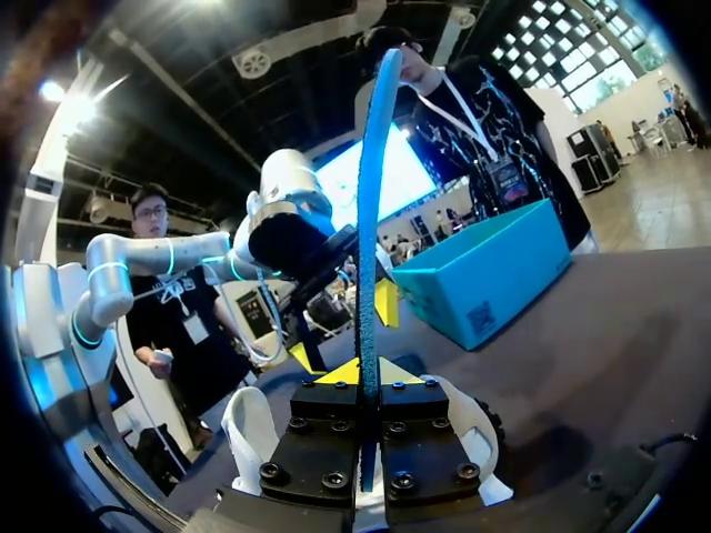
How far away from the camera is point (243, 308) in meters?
4.59

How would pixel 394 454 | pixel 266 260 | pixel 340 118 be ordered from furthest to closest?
pixel 340 118
pixel 266 260
pixel 394 454

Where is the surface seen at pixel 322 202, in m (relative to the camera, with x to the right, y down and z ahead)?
(-0.065, -0.094, 0.300)

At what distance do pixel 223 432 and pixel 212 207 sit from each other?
21.551 ft

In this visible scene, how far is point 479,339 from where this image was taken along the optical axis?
325mm

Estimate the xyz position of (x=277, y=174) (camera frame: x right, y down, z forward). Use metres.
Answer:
(-0.141, -0.147, 0.309)

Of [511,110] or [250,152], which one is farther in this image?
[250,152]

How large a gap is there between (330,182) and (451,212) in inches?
196.42

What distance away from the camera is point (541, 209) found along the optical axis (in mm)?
335

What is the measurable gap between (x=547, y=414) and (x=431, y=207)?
6.44 meters

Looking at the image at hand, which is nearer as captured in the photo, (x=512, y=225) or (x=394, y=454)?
(x=394, y=454)

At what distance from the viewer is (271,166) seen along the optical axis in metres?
0.34

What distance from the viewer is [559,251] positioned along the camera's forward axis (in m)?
0.34

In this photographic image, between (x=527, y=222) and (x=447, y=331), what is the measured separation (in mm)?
242

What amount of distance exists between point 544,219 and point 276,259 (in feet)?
1.44

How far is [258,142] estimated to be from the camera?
447.1 centimetres

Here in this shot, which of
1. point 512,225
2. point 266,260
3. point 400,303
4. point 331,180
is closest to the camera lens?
point 266,260

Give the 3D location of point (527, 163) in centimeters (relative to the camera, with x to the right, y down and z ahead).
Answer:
(43.3, -30.3, 49.1)

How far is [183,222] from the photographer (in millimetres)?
4699

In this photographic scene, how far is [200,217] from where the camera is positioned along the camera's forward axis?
504.1 cm

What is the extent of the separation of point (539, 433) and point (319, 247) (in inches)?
11.25

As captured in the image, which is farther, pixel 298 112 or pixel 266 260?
pixel 298 112

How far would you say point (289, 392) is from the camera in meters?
0.53
